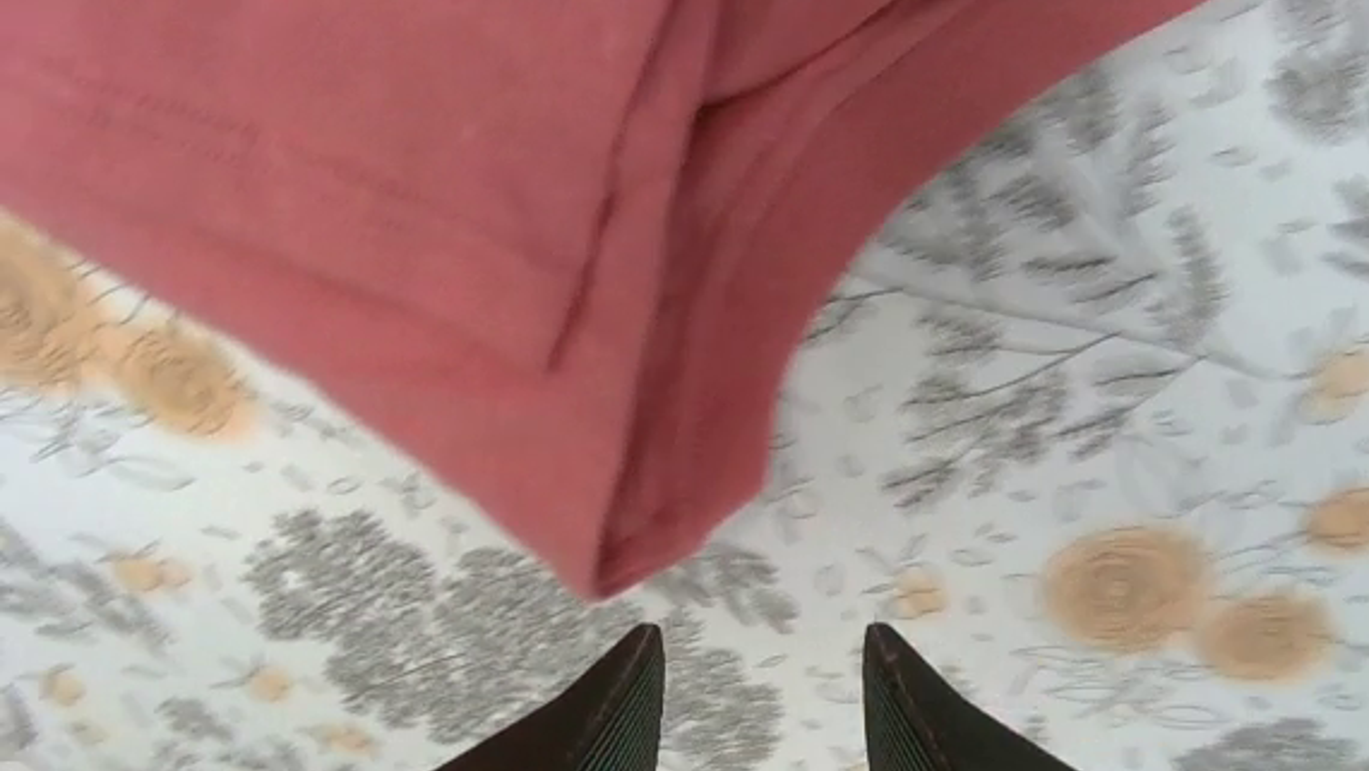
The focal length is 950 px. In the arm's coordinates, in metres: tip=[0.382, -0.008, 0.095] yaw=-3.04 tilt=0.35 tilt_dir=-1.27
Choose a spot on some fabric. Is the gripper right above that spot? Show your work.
Fabric: pixel (536, 193)
Where the gripper would land: (791, 422)
Offset right in the picture ≈ -0.049 m
Offset up in the picture ≈ 0.056 m
Picture right, in the arm's axes = (cos(yaw), sin(yaw)) = (cos(-3.04), sin(-3.04)) = (-0.995, -0.101)
Picture up, in the arm's axes = (-sin(yaw), cos(yaw)) = (0.101, -0.995)
Move = offset right × picture right + offset up × picture up = -0.049 × (-0.995, -0.101) + 0.056 × (0.101, -0.995) = (0.054, -0.051) m
New position = tip + move = (0.382, -0.008) + (0.054, -0.051) = (0.436, -0.059) m
Distance to move = √(0.054² + (-0.051)²) = 0.074 m
Lined up (within 0.02 m)? 0.074 ≥ 0.02, so no
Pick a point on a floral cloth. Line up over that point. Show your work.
Floral cloth: pixel (1161, 414)
Where the gripper would land: (791, 422)
Offset right in the picture ≈ 0.084 m
Offset up in the picture ≈ 0.006 m
Picture right, in the arm's axes = (cos(yaw), sin(yaw)) = (cos(-3.04), sin(-3.04)) = (-0.995, -0.101)
Picture up, in the arm's axes = (-sin(yaw), cos(yaw)) = (0.101, -0.995)
Move = offset right × picture right + offset up × picture up = 0.084 × (-0.995, -0.101) + 0.006 × (0.101, -0.995) = (-0.083, -0.014) m
New position = tip + move = (0.382, -0.008) + (-0.083, -0.014) = (0.299, -0.022) m
Distance to move = √((-0.083)² + (-0.014)²) = 0.084 m
Already lined up (within 0.02 m)? 0.084 ≥ 0.02, so no
